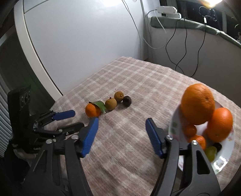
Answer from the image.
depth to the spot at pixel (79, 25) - 25 cm.
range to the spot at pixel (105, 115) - 22 cm.
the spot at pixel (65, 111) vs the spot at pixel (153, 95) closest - The spot at pixel (65, 111).
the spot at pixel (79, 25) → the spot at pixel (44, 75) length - 22 cm.
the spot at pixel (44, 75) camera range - 24 cm.
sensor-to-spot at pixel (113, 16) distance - 32 cm.
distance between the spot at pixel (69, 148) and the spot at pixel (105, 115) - 16 cm.
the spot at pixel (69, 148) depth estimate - 6 cm.
